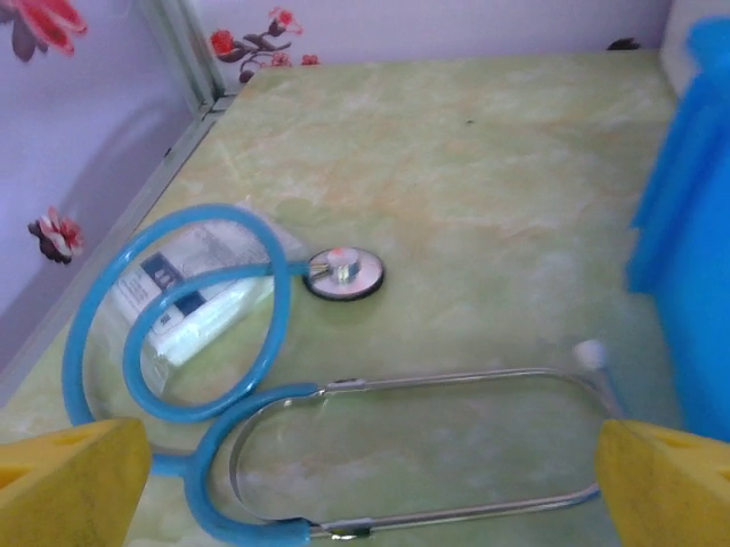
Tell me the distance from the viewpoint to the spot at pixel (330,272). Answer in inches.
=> 9.6 in
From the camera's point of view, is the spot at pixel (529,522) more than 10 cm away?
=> yes
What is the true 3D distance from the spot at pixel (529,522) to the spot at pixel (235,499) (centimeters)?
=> 11.7 cm
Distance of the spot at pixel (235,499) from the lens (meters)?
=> 0.185 m
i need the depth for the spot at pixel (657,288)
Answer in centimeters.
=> 21.1 cm
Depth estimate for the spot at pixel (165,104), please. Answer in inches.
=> 17.6 in
